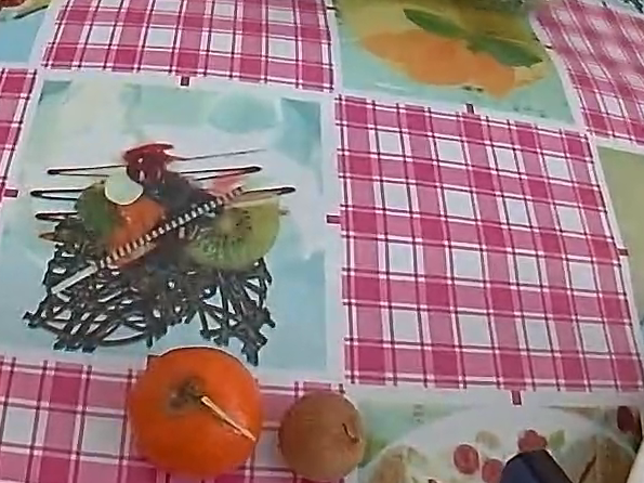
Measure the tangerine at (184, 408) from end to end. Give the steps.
Physical size ≈ 3.7 cm
Opposite edges: (129, 397), (261, 424)
Size in the image = √((261 - 129)² + (424 - 397)²) = 135 px
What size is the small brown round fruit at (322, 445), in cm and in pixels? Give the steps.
Physical size ≈ 2.7 cm
Opposite edges: (322, 391), (322, 482)
Size in the image = 482 - 391 = 91 px
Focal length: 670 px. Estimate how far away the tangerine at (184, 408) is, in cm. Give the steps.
Distance = focal length × physical size / size in the image = 670 × 3.7 / 135 = 18.4 cm
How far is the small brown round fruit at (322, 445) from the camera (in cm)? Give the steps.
Distance = focal length × physical size / size in the image = 670 × 2.7 / 91 = 19.9 cm
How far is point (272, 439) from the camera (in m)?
0.200
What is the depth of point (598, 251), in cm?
24.6
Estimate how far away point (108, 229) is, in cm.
23.2
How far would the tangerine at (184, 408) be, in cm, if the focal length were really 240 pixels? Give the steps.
Distance = focal length × physical size / size in the image = 240 × 3.7 / 135 = 6.6 cm
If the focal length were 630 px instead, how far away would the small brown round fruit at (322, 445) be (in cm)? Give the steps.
Distance = focal length × physical size / size in the image = 630 × 2.7 / 91 = 18.7 cm
